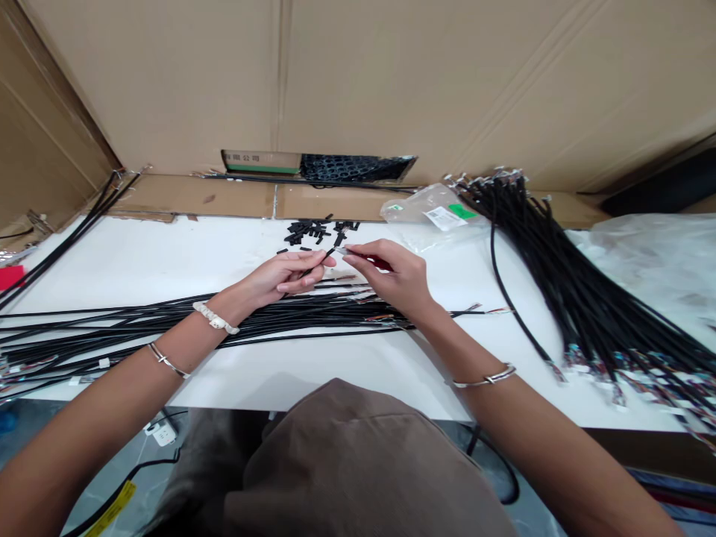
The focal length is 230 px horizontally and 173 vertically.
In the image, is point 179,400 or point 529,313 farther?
point 529,313

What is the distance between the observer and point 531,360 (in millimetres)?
367

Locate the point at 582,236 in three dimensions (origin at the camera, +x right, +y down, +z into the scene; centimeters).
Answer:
(37.4, -7.7, 56.1)

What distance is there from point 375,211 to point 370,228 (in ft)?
0.20

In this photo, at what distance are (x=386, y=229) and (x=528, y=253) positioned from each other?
230 millimetres

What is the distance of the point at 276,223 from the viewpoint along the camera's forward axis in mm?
414

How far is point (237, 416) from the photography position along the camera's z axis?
34.2cm

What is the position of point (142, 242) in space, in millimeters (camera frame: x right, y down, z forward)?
(-344, -58, 296)

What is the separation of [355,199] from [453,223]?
19.1 centimetres

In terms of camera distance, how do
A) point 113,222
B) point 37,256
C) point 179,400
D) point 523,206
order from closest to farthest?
point 179,400
point 37,256
point 113,222
point 523,206

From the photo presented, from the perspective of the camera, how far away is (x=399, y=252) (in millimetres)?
263

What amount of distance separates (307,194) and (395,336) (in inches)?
15.78

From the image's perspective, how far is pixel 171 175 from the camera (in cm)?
41.4

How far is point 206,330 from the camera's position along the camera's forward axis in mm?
202

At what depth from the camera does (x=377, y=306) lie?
32.0cm

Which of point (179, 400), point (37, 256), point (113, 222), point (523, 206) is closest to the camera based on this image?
point (179, 400)

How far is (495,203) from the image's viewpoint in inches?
21.69

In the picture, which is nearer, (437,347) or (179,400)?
(179,400)

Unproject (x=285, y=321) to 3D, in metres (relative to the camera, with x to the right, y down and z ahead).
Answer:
(-0.088, 0.089, 0.279)

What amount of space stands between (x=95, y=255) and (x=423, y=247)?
54.3cm

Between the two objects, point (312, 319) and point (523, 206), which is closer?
point (312, 319)

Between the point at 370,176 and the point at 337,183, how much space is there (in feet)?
0.26

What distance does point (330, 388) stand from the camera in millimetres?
202
